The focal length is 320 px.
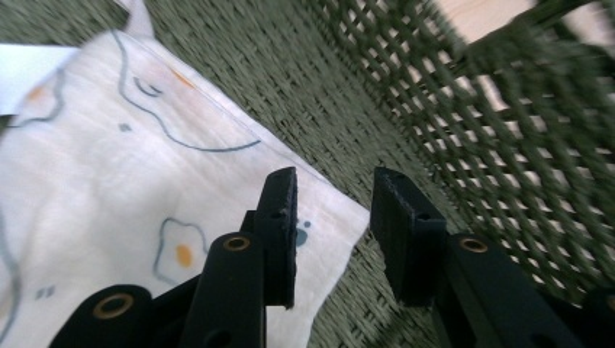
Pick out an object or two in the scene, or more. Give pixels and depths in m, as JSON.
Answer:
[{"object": "printed cloth", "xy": [109, 210], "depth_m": 0.137}]

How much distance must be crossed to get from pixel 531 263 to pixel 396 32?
14.9 centimetres

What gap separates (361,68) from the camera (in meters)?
0.181

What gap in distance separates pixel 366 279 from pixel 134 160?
13.4cm

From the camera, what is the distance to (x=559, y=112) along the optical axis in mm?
115

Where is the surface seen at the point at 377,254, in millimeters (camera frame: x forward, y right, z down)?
(179, 40, 46)

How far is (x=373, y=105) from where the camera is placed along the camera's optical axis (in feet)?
0.618

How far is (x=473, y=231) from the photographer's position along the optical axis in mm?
201

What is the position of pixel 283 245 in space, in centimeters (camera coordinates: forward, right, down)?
(7.5, -0.6, 1.7)

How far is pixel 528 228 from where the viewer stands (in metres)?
0.164

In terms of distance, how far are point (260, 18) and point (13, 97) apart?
4.67 inches

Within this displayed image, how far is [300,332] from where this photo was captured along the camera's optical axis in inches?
6.05

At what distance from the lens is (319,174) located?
0.172 meters

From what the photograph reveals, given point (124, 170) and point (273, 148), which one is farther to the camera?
point (273, 148)

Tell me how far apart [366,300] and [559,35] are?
145 mm

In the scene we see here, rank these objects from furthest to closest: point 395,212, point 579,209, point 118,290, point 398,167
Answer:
point 398,167
point 579,209
point 395,212
point 118,290

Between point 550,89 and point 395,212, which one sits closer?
point 395,212

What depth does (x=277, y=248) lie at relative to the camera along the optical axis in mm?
74
